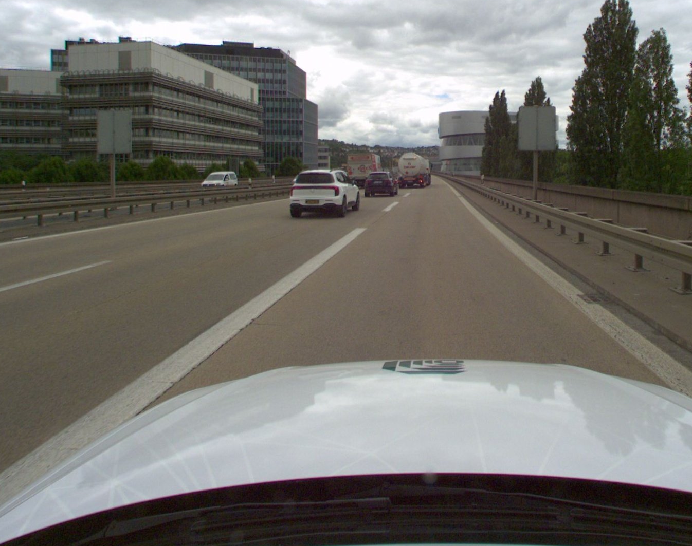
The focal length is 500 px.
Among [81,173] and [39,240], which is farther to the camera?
[81,173]

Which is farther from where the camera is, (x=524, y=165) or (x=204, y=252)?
(x=524, y=165)

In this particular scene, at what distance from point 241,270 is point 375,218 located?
9033 mm

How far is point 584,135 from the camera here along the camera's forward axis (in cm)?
4063

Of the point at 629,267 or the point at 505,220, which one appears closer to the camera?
the point at 629,267

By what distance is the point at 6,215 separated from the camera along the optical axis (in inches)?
516

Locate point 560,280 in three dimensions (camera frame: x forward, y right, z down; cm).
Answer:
(681, 302, 12)

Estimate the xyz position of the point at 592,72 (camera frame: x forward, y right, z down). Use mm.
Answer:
(39213, 21770, -17193)

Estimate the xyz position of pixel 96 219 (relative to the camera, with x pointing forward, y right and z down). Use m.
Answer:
(16.63, -7.57, -1.75)

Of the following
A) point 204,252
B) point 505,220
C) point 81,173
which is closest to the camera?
point 204,252

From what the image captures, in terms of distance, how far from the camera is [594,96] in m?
40.2

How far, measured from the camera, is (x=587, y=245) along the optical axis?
905cm

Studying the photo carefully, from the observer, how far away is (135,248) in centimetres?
1084

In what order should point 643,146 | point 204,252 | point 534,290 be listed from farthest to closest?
point 643,146, point 204,252, point 534,290

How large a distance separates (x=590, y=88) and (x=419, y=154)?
16.5m

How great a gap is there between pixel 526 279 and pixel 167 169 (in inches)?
2601

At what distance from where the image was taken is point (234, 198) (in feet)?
94.1

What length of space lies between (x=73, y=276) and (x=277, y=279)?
10.0 feet

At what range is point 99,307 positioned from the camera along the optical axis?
6.20 meters

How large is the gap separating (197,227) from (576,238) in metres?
10.1

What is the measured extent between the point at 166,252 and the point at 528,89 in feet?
232

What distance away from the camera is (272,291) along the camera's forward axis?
6.75 metres

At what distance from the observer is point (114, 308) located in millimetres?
6137
